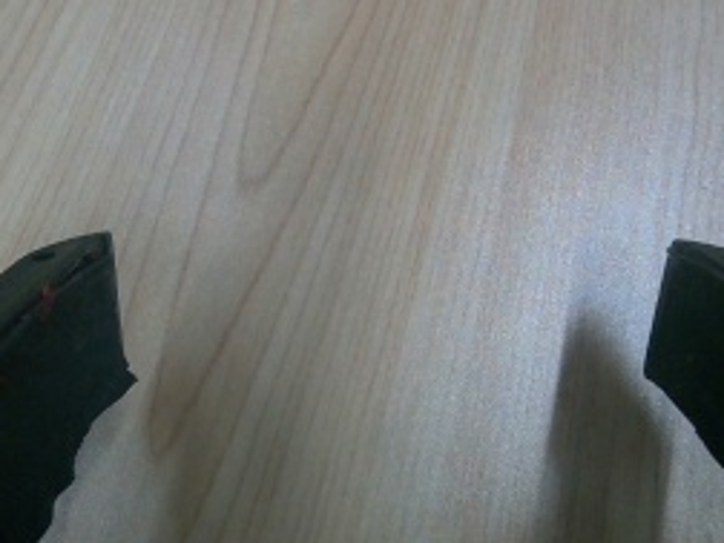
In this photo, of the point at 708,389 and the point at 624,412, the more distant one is the point at 624,412.
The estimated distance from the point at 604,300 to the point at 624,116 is 4 cm.
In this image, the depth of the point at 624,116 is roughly 13 cm.
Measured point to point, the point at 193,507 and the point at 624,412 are 7 cm apart.
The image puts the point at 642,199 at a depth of 12 cm.
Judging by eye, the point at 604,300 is 11 cm from the camera.
